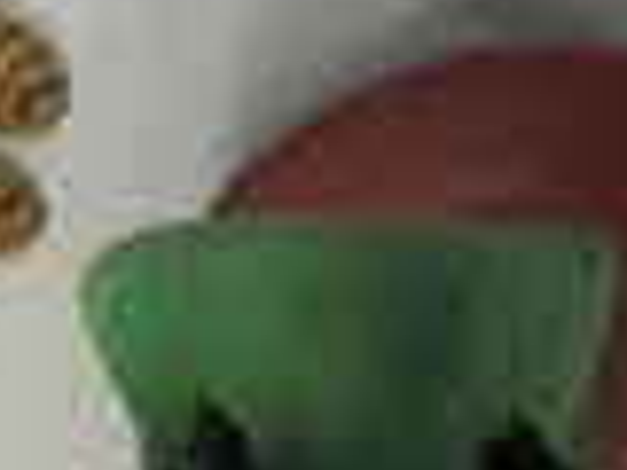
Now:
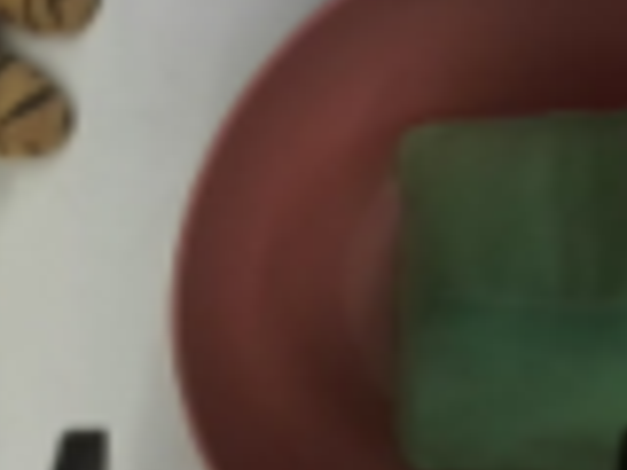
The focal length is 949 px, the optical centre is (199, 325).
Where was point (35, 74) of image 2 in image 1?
[5, 175]
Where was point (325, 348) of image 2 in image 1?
hidden
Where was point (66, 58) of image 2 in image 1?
[35, 157]
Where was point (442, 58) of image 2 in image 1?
[400, 166]
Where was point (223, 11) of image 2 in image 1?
[188, 112]
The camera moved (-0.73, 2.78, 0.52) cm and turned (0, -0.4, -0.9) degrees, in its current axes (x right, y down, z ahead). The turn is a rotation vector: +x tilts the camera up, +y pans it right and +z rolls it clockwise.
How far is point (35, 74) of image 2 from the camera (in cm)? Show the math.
Same point in image 1: (5, 175)
Lens distortion: small
With the camera's turn undone = (5, 175) rotated by (0, 0.4, 0.9) degrees = (14, 172)
Parallax in y = 172 - 74 = 98 px
Pixels from centre = 172 - 325 = -153 px
Depth = (focal length * move down - pixels from centre * move ahead) / parallax = (949 * 2.78 - (-153) * 0.52) / 98 = (2638.22 - (-79.56)) / 98 = 2717.78 / 98 = 27.7 cm
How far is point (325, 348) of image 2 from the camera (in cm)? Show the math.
Same point in image 1: hidden, so can't triangulate
Depth by eye ~ 27.4 cm
